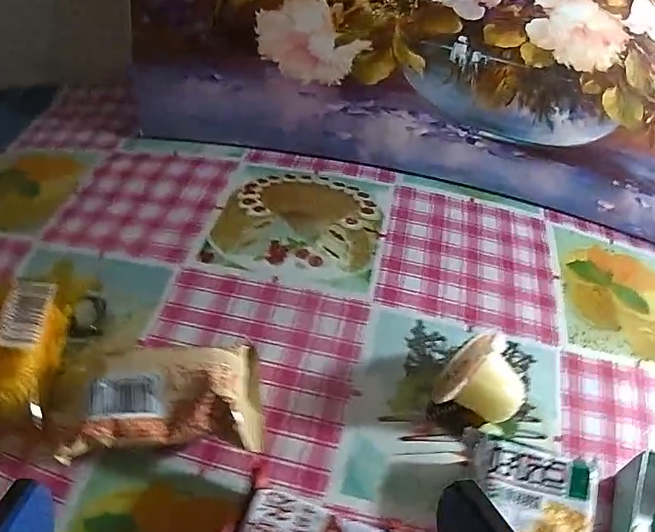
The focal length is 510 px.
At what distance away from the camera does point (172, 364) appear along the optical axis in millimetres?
220

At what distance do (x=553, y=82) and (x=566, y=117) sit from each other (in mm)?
28

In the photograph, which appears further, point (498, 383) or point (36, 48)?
point (36, 48)

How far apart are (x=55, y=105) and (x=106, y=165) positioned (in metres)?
0.170

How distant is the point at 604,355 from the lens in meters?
0.286

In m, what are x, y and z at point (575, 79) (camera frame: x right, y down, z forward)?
(0.186, -0.142, 0.325)

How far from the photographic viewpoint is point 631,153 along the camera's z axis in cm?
33.8

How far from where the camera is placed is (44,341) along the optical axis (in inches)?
9.09

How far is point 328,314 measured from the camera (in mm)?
294

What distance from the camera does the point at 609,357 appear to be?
0.933 ft

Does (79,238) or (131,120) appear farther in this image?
(131,120)

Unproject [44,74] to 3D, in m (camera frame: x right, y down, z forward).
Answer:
(-0.327, -0.248, 0.516)

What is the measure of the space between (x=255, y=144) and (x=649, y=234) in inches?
13.34

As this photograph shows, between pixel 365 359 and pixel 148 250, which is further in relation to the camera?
pixel 148 250

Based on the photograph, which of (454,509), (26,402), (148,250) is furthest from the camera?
(148,250)

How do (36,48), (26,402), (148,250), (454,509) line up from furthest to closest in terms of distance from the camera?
(36,48) → (148,250) → (26,402) → (454,509)

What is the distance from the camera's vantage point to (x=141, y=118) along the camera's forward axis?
1.362ft

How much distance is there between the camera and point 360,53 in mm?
355

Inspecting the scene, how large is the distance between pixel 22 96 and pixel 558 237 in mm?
587

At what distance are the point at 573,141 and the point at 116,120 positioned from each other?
405mm

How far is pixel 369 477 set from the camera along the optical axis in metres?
0.227

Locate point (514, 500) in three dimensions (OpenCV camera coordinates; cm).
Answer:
(8.7, 9.9, 19.7)

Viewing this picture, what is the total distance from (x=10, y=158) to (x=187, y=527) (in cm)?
39.3
